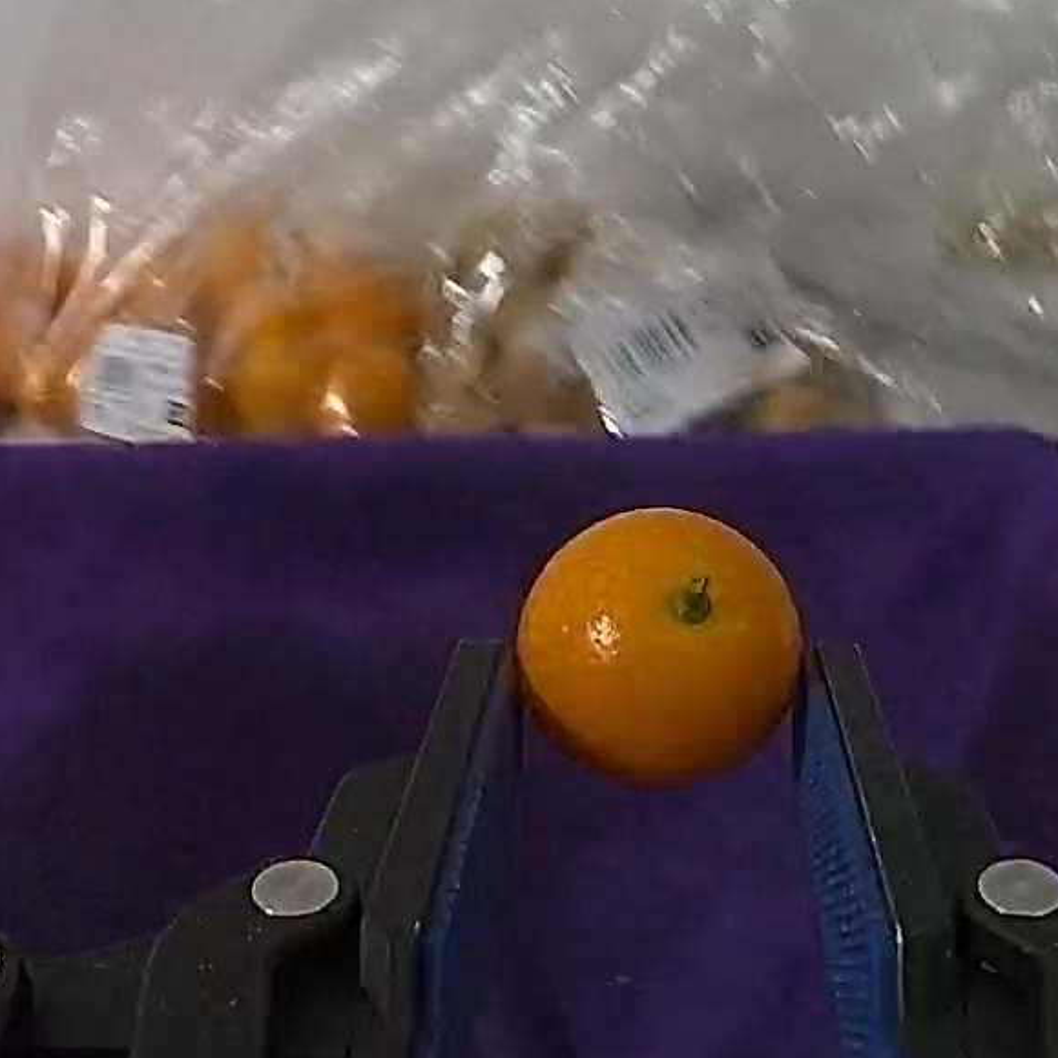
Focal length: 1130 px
- shallower of the small fruit located at [659, 650] and the purple towel: The small fruit.
- direct distance the purple towel located at [82, 683]–the small fruit located at [659, 650]: 9 inches.
- required jaw opening for the small fruit located at [659, 650]: 1 inch.
